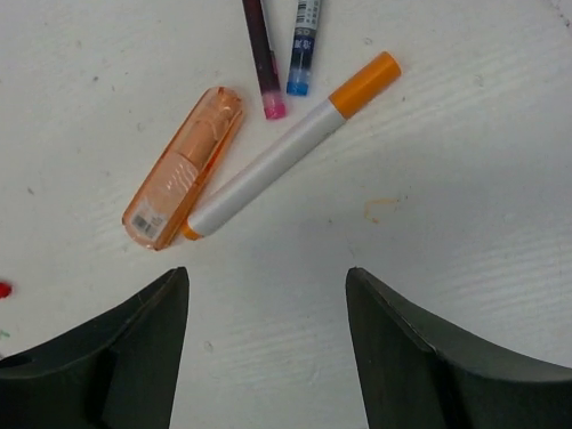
Distance of the orange cap located at (367, 82) relative to the blue pen located at (307, 10)? Reply in plain English.
Answer: Straight-line distance, the blue pen located at (307, 10) to the orange cap located at (367, 82): 1.6 in.
Estimate how far the capped orange highlighter located at (184, 167) lies from the pink pen located at (256, 23) in the physical scene. Reply in plain English.
Answer: The estimated distance from the capped orange highlighter located at (184, 167) to the pink pen located at (256, 23) is 2.8 in.
How far away from the viewer does the surface at (142, 65) sit? Reply in plain English.
Answer: The surface at (142, 65) appears at a camera distance of 8.6 in.
Estimate depth: the pink pen located at (256, 23). Reply in plain English.
Answer: The pink pen located at (256, 23) appears at a camera distance of 7.7 in.
Estimate the distance from the camera to the blue pen located at (307, 10). Reply in plain English.
Answer: The blue pen located at (307, 10) sits 7.5 in from the camera.
Please report the distance between the lens and the surface at (506, 187). Reply in plain English.
Answer: The distance from the camera to the surface at (506, 187) is 7.4 in.
How long would a straight line from the surface at (364, 245) to the surface at (142, 65) be? Reply in plain English.
Answer: A string stretched from the surface at (364, 245) to the surface at (142, 65) would measure 5.4 in.
Measure the surface at (177, 159) to the surface at (276, 397), straight line. Reply in plain English.
Answer: The surface at (177, 159) and the surface at (276, 397) sit about 5.0 in from each other.
